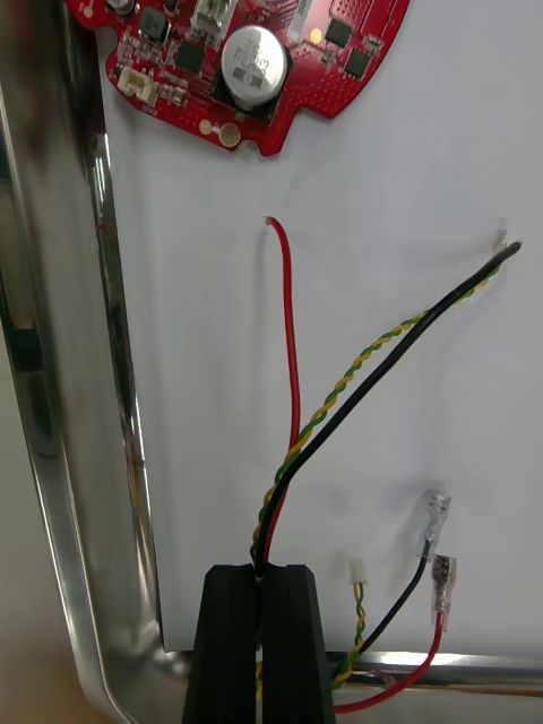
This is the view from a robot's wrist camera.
Input: From the camera, how far is pixel (129, 296) in mm?
Output: In camera coordinates, pixel (129, 296) has a depth of 146 millimeters.
Input: From the camera, how far is pixel (94, 284) in mm?
Output: In camera coordinates, pixel (94, 284) has a depth of 138 millimeters.
Input: From the camera, how far is the tray at (62, 475) in mm?
Output: In camera coordinates, the tray at (62, 475) has a depth of 133 millimeters.
Input: From the camera, how far is the board at (242, 68) in mm?
Output: In camera coordinates, the board at (242, 68) has a depth of 105 millimeters.
Input: From the camera, how far is pixel (170, 158) in mm?
Output: In camera coordinates, pixel (170, 158) has a depth of 133 millimeters.
Input: From the camera, how far is pixel (213, 356) in mm?
Output: In camera coordinates, pixel (213, 356) has a depth of 150 millimeters.
Input: Is pixel (158, 431) located more distant from the camera compared to pixel (184, 79)?
Output: yes
